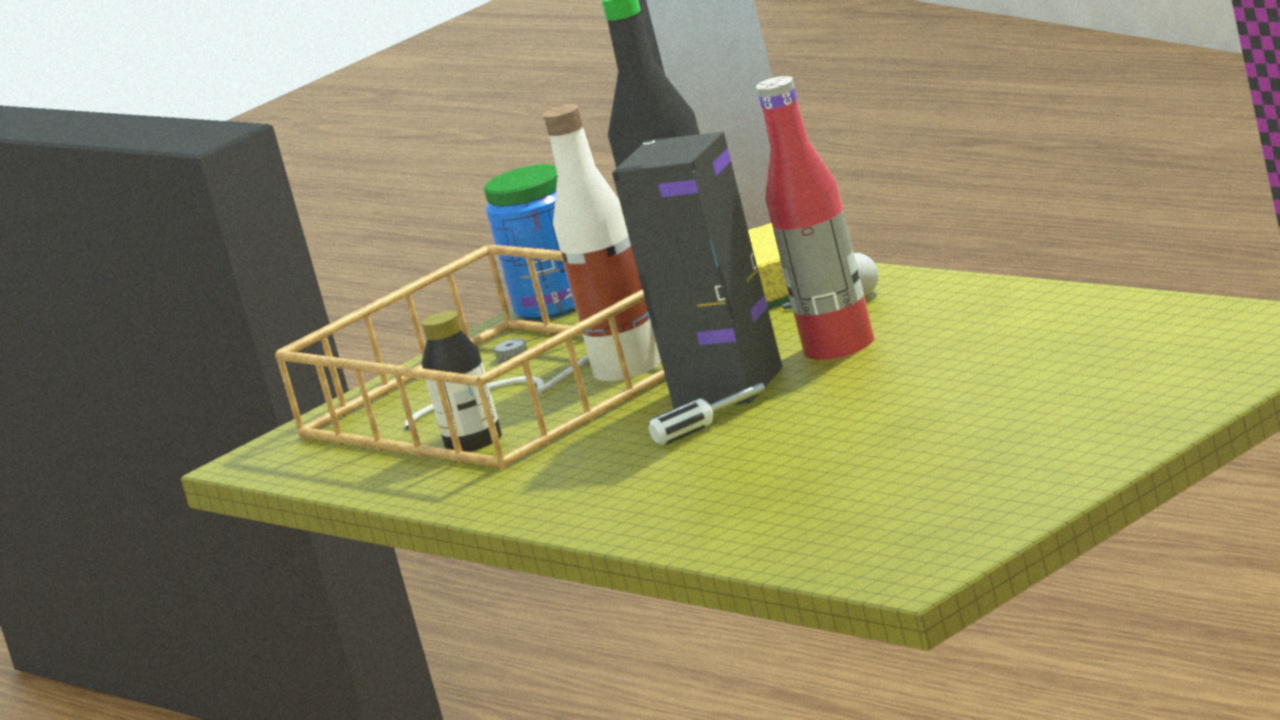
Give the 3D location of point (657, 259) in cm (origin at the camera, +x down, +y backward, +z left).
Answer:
(-8.1, -331.7, -1.4)

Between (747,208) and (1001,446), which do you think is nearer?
(1001,446)

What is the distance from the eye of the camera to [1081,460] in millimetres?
3040

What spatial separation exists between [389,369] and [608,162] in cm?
430.9

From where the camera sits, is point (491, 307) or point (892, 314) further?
point (491, 307)

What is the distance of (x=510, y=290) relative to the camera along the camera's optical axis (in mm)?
3686

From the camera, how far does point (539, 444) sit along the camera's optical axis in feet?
11.000

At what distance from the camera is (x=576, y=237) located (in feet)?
11.270

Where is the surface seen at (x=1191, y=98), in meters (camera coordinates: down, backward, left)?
(-0.452, -7.149, -0.953)

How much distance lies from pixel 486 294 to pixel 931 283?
3.616m

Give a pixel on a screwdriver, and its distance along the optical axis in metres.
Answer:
(693, 416), 3.293 metres

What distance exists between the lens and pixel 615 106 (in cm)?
347.6

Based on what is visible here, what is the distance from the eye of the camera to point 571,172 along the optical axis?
342.9 cm

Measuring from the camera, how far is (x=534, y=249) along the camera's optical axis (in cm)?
360.5

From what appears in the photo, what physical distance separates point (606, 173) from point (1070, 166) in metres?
1.027

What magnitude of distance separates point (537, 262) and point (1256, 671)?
5.105ft

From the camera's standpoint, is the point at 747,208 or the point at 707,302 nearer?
the point at 707,302

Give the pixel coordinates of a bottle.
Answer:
(811, 233)

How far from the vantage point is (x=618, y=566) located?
10.138 ft
